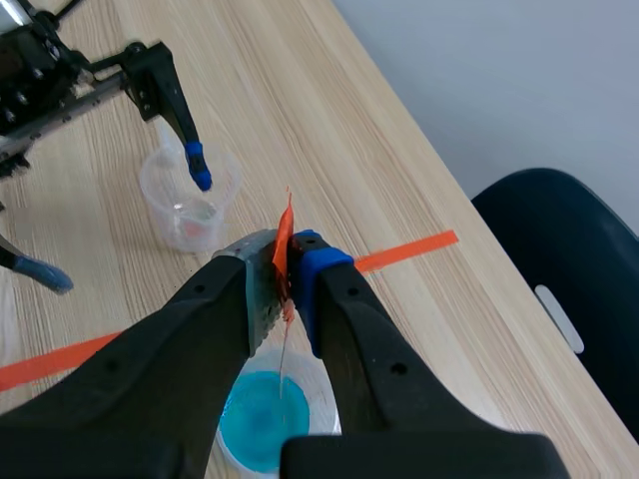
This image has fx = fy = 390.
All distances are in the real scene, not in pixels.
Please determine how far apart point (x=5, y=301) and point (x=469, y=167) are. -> 110.4 cm
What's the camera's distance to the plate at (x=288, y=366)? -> 39.4 cm
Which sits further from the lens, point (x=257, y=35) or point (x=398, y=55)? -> point (x=398, y=55)
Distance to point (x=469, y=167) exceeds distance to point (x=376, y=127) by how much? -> 53.4 cm
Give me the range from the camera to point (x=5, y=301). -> 35.3 cm
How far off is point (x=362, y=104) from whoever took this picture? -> 63.1 cm
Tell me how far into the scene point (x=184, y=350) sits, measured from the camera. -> 7.4 cm
